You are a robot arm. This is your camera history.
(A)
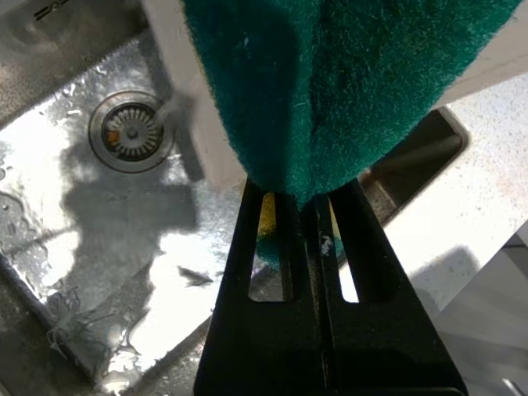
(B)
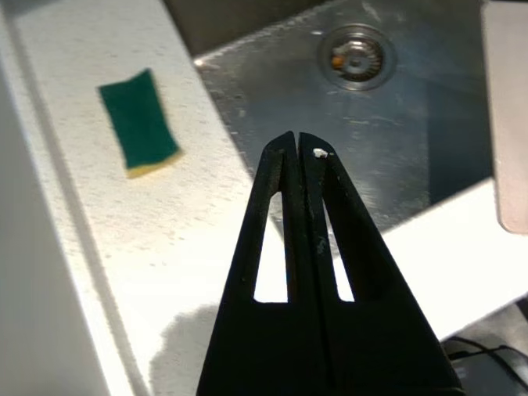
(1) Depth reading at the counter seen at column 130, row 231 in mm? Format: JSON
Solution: {"result_mm": 461}
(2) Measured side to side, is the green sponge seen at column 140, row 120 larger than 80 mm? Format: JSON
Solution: {"result": false}
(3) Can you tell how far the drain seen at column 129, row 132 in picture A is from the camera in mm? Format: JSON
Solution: {"result_mm": 726}
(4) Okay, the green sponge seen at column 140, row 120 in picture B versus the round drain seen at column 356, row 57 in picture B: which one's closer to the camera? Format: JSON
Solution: {"result": "green sponge"}
